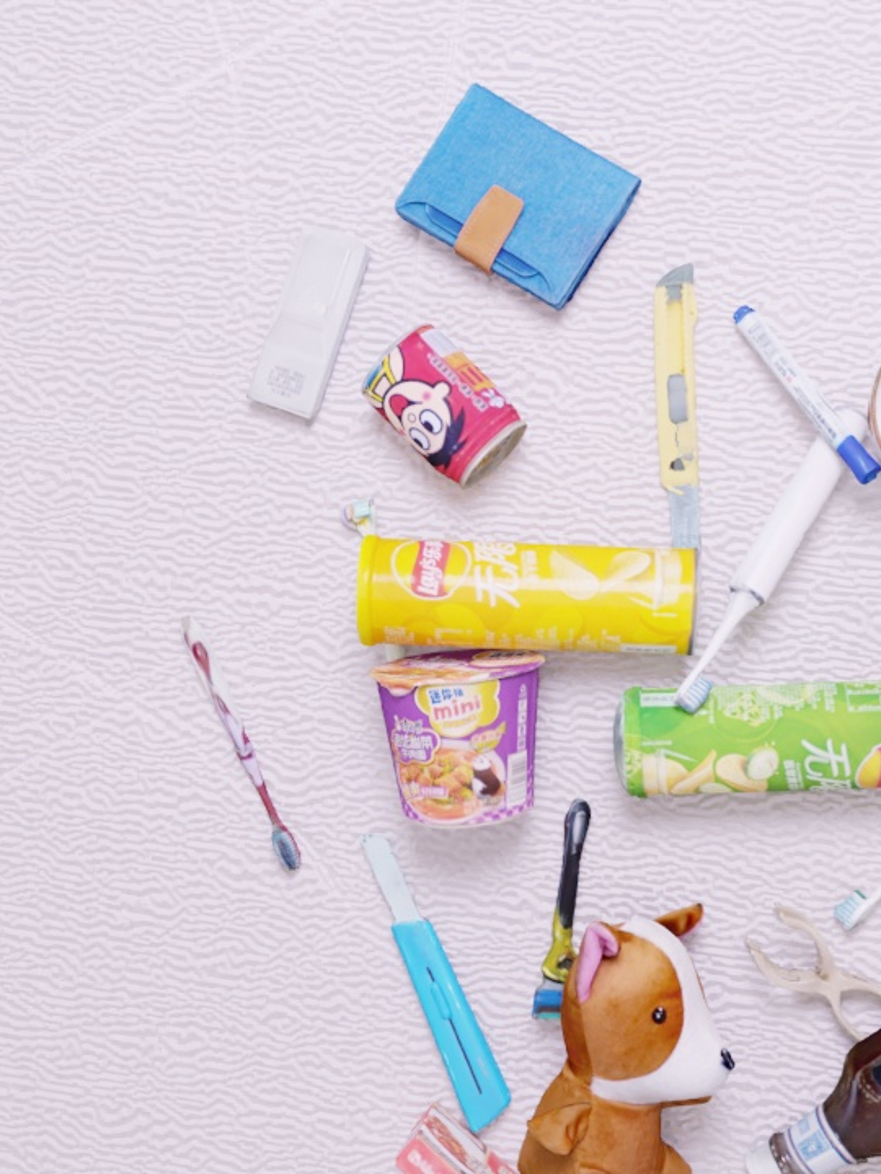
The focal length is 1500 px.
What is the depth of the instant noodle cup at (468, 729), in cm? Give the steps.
Opposite edges: (457, 651), (457, 828)
Physical size across the line of sight ≈ 11.2 cm
Apparent size = 828 - 651 = 177 px
Distance = focal length × physical size / apparent size = 1500 × 11.2 / 177 = 94.9 cm
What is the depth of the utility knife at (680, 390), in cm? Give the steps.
Opposite edges: (673, 269), (680, 548)
Physical size across the line of sight ≈ 18.3 cm
Apparent size = √((680 - 673)² + (548 - 269)²) = 279 px
Distance = focal length × physical size / apparent size = 1500 × 18.3 / 279 = 98.4 cm
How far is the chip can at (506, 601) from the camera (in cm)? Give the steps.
Opposite edges: (355, 590), (696, 601)
Physical size across the line of sight ≈ 21.5 cm
Apparent size = √((696 - 355)² + (601 - 590)²) = 341 px
Distance = focal length × physical size / apparent size = 1500 × 21.5 / 341 = 94.6 cm
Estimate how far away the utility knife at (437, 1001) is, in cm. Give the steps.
Opposite edges: (381, 836), (494, 1121)
Physical size across the line of sight ≈ 20.3 cm
Apparent size = √((494 - 381)² + (1121 - 836)²) = 307 px
Distance = focal length × physical size / apparent size = 1500 × 20.3 / 307 = 99.2 cm
